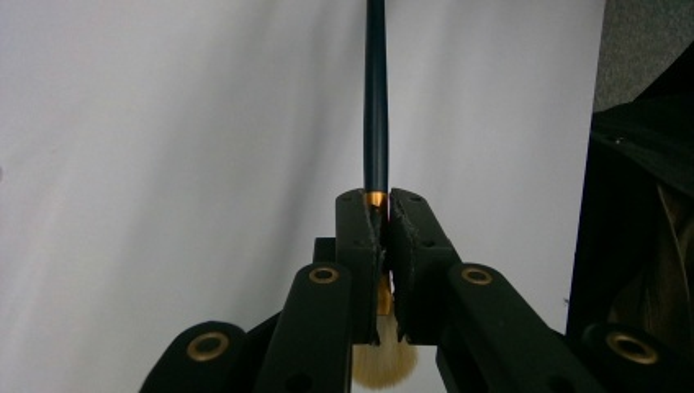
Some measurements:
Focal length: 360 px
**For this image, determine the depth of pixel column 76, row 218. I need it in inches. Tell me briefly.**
7.7 in.

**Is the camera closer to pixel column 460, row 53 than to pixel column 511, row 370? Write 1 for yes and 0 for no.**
0

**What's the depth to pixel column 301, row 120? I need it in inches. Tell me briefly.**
Approximately 8.2 in.

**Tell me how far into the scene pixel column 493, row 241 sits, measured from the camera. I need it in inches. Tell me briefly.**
Somewhere near 7.6 in.

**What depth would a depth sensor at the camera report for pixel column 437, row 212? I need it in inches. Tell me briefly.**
7.7 in from the camera.

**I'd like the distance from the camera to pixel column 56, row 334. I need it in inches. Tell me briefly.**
7.2 in from the camera.

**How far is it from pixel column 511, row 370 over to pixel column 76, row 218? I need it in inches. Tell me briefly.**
About 8.9 in, straight-line.

